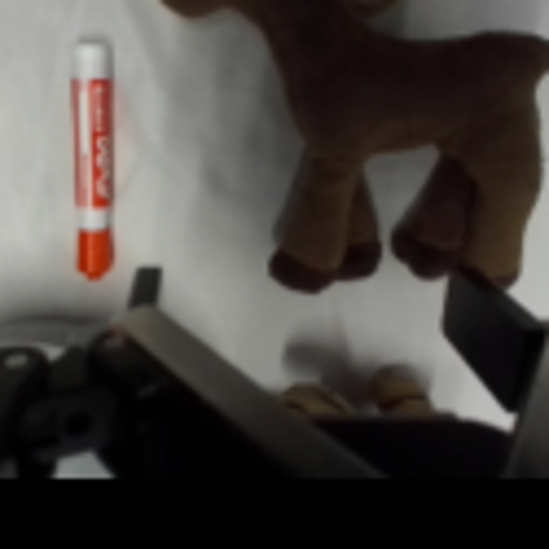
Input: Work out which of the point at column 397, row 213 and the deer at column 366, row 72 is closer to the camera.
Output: The deer at column 366, row 72 sits closer.
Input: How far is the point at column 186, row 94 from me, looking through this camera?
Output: Roughly 25.5 cm.
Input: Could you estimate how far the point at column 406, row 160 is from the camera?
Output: I'd estimate 27.6 cm.
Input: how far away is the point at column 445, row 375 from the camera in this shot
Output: Its depth is about 32.5 cm.
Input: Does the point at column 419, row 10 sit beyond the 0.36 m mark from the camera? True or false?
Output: false
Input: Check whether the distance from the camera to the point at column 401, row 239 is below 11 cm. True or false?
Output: false
